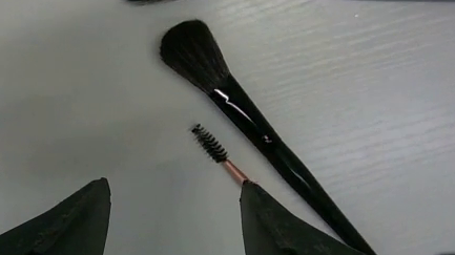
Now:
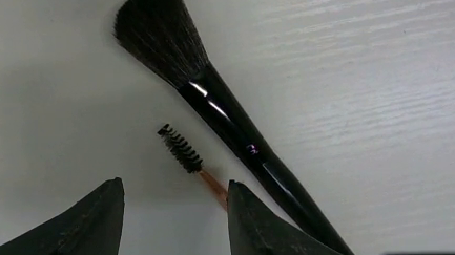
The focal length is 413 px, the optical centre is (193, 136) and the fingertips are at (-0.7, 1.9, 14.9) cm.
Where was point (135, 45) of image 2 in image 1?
[176, 61]
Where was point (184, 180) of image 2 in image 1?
[211, 169]
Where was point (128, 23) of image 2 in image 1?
[171, 45]
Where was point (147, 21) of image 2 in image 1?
[185, 43]
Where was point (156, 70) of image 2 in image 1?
[192, 80]
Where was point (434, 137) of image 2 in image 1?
[417, 140]
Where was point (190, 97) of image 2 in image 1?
[217, 100]
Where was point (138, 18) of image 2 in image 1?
[178, 41]
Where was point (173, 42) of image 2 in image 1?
[204, 58]
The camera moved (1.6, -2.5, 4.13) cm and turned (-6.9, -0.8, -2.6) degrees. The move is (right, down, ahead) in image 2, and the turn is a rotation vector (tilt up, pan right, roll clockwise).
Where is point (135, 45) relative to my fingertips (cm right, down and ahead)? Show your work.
In image 1: (176, 61)
Lens distortion: small
With the camera's turn undone = (176, 61) rotated by (6.9, 0.8, 2.6) degrees = (186, 8)
Shift in x = 186 - 135 = 51 px
Pixels from centre = 186 - 193 = -7 px
Depth = (focal length * move right - pixels from centre * move ahead) / shift = (413 * 1.6 - (-7) * 4.13) / 51 = (660.8 - (-28.91)) / 51 = 689.71 / 51 = 13.5 cm
Right of the camera = (x - centre x) * depth / focal length = (135 - 193) * 13.5 / 413 = -1.9 cm
Down from the camera = (y - centre y) * depth / focal length = (45 - 136) * 13.5 / 413 = -3.0 cm
From the fingertips = (right, down, depth) - fingertips = (-1.9, -3.0, 13.5) - (-0.7, 1.9, 14.9) = (-1.2, -4.9, -1.4) cm
Between the fingers? no
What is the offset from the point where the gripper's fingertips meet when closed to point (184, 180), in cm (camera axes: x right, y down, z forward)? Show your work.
In image 1: (211, 169)
Lens distortion: small
With the camera's turn undone = (211, 169) rotated by (6.9, 0.8, 2.6) degrees = (216, 120)
Shift in y = 120 - 180 = -60 px
Pixels from centre = 120 - 136 = -16 px
Depth = (focal length * move down - pixels from centre * move ahead) / shift = (413 * (-2.5) - (-16) * 4.13) / (-60) = (-1032.5 - (-66.08)) / (-60) = -966.42 / (-60) = 16.1 cm
Right of the camera = (x - centre x) * depth / focal length = (184 - 193) * 16.1 / 413 = -0.4 cm
Down from the camera = (y - centre y) * depth / focal length = (180 - 136) * 16.1 / 413 = 1.7 cm
From the fingertips = (right, down, depth) - fingertips = (-0.4, 1.7, 16.1) - (-0.7, 1.9, 14.9) = (0.3, -0.2, 1.2) cm
Between the fingers? maybe
